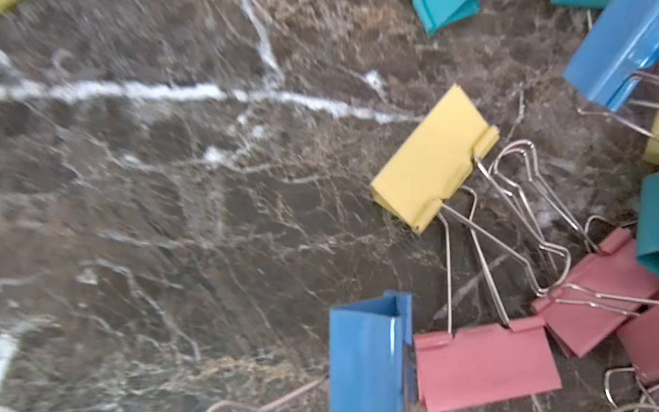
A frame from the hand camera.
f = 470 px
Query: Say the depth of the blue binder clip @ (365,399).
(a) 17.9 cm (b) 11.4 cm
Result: b
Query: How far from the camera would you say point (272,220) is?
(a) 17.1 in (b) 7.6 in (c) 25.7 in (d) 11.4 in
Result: b
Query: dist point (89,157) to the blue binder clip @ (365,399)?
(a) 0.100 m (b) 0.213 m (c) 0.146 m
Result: c
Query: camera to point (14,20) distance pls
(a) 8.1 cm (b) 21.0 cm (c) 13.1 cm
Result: b
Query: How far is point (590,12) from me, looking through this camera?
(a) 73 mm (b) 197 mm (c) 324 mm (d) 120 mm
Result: b
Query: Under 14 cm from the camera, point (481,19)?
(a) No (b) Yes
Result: a
